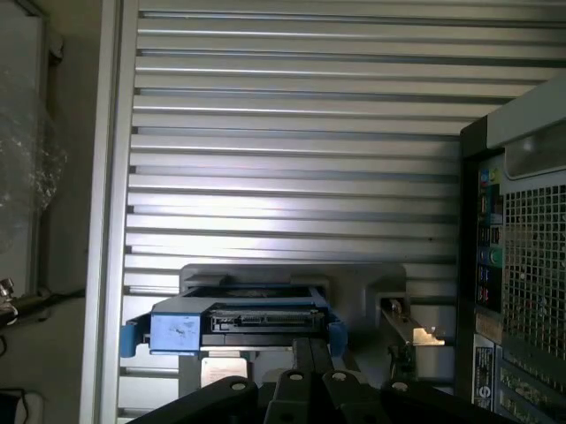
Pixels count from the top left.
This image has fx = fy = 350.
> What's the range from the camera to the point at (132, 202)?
About 34.3 centimetres.
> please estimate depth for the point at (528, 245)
About 25.0 centimetres.
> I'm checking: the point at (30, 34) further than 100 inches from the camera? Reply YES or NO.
NO.
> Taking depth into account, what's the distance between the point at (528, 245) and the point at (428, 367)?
About 15.3 centimetres.
